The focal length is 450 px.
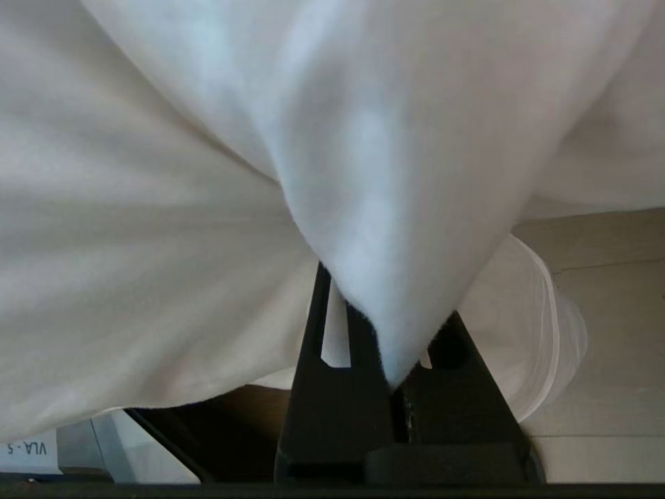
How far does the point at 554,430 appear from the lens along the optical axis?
57.0 cm

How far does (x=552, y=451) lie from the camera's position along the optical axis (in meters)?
0.571

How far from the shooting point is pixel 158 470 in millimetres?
462

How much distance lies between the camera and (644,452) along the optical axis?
535 millimetres

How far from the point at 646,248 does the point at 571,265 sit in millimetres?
87

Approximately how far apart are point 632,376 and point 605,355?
0.039 metres

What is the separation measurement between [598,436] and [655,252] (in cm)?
24.1

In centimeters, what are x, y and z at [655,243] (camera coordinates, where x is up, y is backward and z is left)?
(0.7, -53.8, -39.8)

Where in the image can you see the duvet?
(380, 174)

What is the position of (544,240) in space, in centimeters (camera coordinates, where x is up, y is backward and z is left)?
(1.2, -58.1, -27.9)

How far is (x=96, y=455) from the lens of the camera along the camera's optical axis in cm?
49.0

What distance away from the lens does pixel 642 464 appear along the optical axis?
535 millimetres

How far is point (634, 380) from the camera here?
54.2cm

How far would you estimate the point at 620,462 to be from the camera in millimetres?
543
